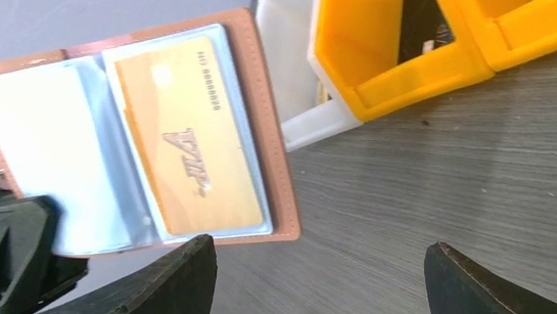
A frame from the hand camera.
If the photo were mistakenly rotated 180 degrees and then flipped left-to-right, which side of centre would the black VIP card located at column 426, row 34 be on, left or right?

right

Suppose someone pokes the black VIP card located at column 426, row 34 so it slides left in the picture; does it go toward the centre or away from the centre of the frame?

toward the centre

